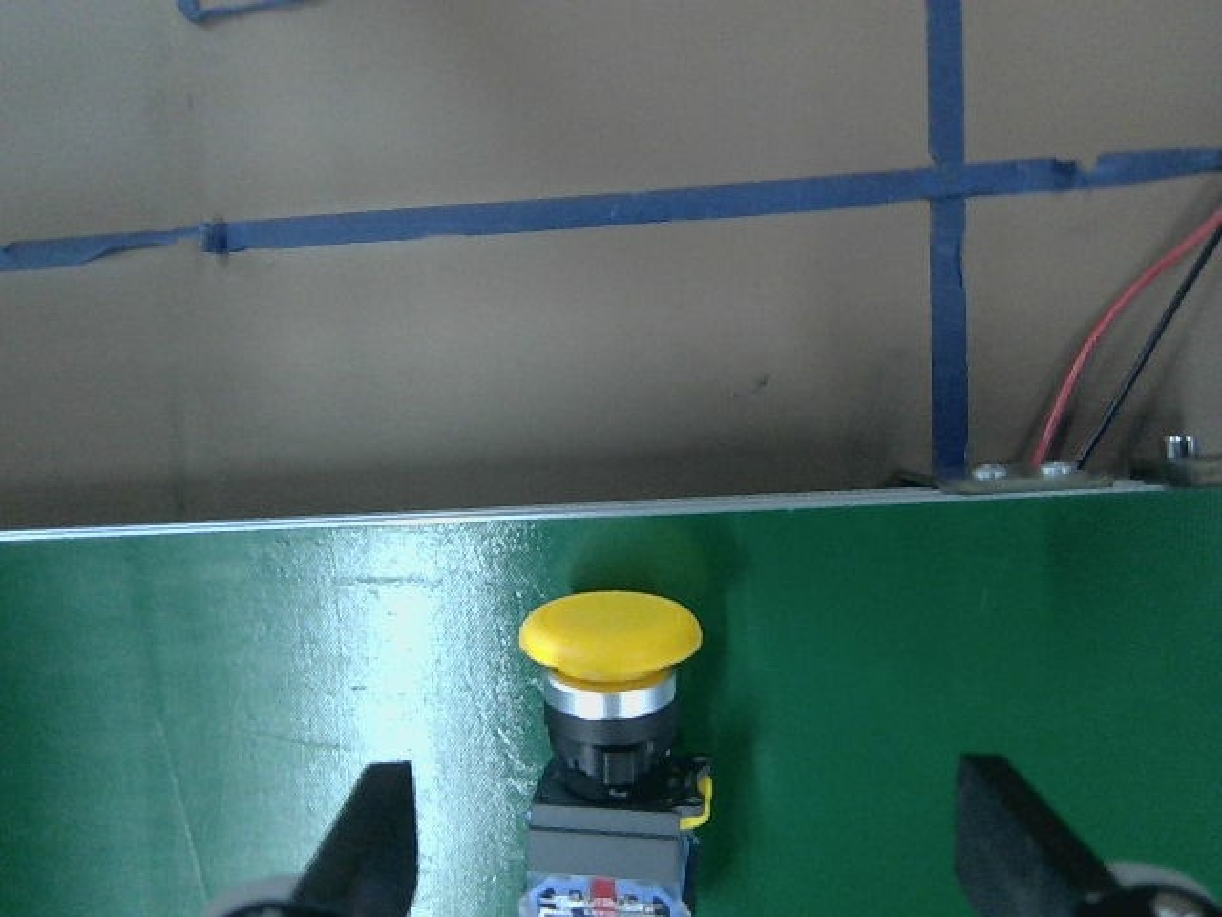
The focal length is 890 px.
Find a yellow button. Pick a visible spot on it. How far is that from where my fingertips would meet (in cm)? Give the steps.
Where the fingertips would meet: at (680, 778), depth ≈ 16.0 cm
Yellow button: at (600, 639), depth ≈ 19.9 cm
Ahead = object depth − fingertip depth = 19.9 − 16.0 = 3.9 cm
Right of the fingertips ≈ -1.5 cm
Down from the fingertips ≈ -1.7 cm
Distance = √(ahead² + right² + down²) = √(3.9² + (-1.5)² + (-1.7)²) = 4.5 cm
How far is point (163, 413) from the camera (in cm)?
30.7
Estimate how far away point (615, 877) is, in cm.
19.9
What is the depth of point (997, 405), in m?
0.264
